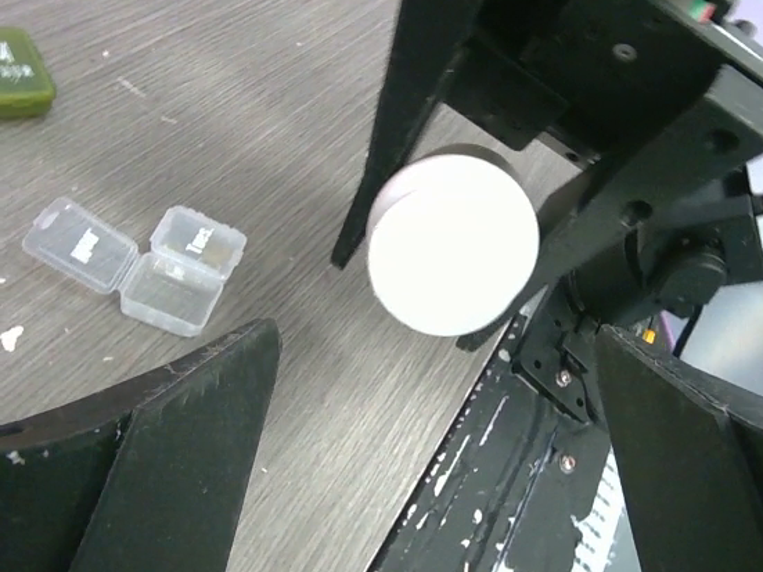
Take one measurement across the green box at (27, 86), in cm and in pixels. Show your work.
Actual size ≈ 3.8 cm
Edges: (27, 36), (27, 117)
Apparent size = 117 - 36 = 81 px
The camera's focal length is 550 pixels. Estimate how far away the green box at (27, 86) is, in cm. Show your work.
Depth = focal length · actual size / apparent size = 550 · 3.8 / 81 = 25.8 cm
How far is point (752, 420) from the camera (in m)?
0.082
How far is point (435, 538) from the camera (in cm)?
28.6
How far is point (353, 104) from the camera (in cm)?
38.6
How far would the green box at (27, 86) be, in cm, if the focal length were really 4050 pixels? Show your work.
Depth = focal length · actual size / apparent size = 4050 · 3.8 / 81 = 190.0 cm
